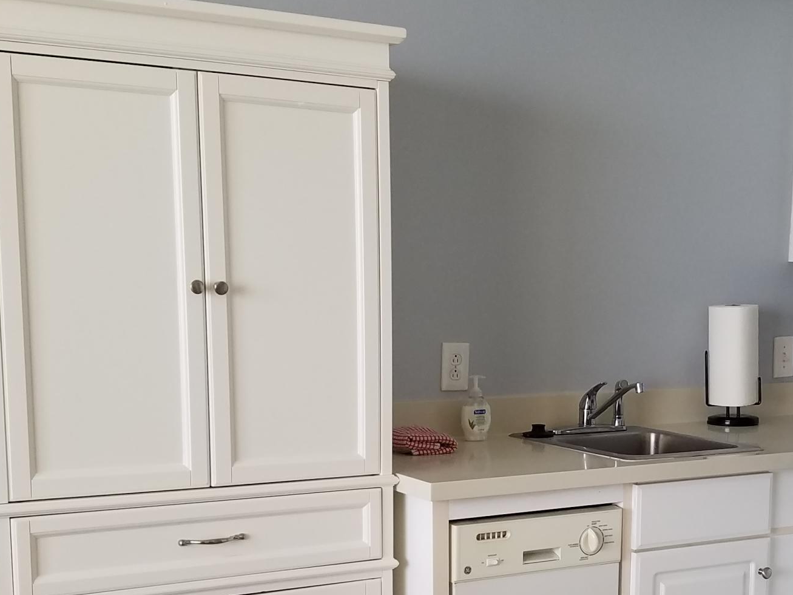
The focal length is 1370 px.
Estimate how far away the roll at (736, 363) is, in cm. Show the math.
Edges: (733, 305), (733, 408)
Physical size ≈ 30.1 cm
Apparent size = 408 - 305 = 103 px
Distance = focal length * physical size / apparent size = 1370 * 30.1 / 103 = 400.4 cm
